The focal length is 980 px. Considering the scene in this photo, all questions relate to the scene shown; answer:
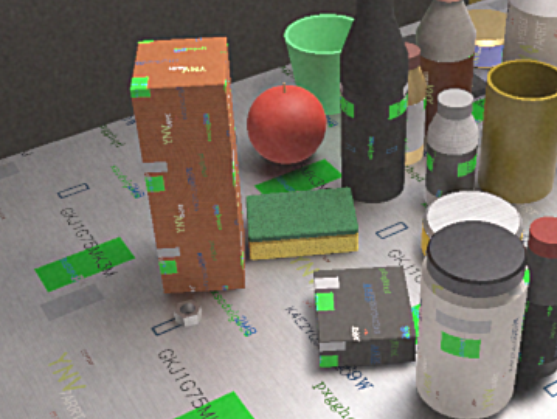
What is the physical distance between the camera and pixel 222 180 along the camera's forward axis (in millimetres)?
755

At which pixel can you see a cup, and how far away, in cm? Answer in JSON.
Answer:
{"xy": [314, 64], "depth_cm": 98.6}

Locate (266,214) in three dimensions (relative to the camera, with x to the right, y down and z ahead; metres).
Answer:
(-0.011, 0.005, 0.859)

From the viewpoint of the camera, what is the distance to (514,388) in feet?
2.369

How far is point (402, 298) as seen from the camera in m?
0.765

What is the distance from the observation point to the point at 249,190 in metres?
0.934

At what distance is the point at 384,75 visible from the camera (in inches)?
32.50

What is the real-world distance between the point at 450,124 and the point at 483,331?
0.832ft

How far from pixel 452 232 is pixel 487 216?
0.180 m

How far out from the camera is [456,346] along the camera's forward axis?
2.144 feet

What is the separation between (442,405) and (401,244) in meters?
0.198

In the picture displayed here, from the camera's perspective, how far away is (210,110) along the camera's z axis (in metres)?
0.716

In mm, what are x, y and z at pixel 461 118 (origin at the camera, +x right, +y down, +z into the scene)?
(157, -78, 839)

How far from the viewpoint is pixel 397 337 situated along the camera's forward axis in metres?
0.732
